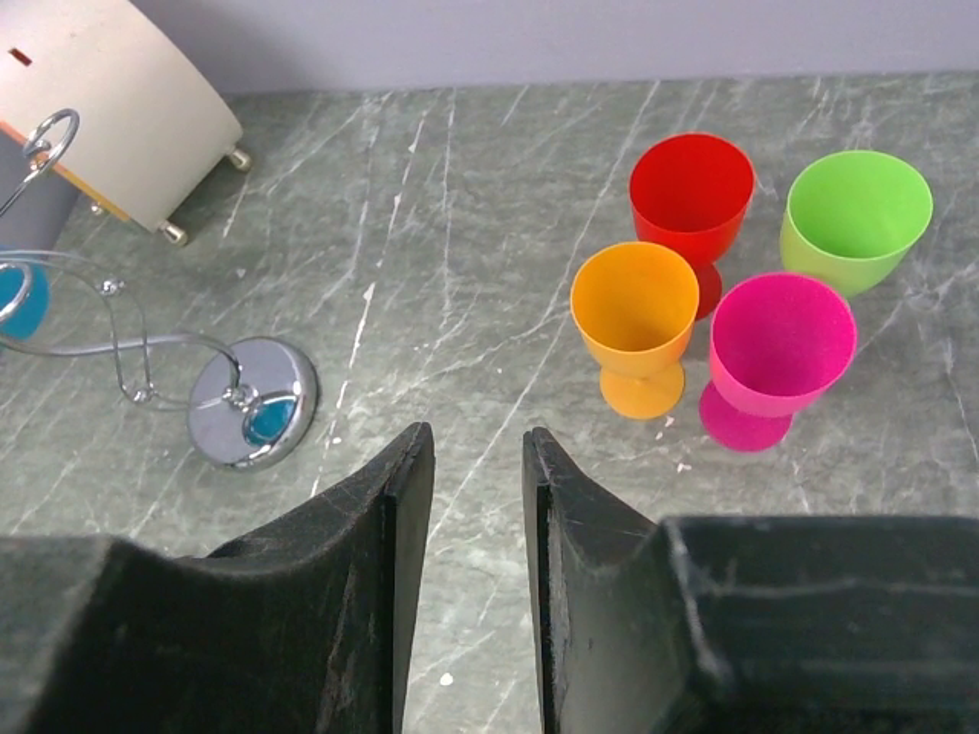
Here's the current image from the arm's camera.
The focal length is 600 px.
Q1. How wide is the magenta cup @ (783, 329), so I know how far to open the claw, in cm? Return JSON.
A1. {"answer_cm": 8.0}

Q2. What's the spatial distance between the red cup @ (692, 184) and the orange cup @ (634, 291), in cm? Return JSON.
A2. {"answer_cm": 9.8}

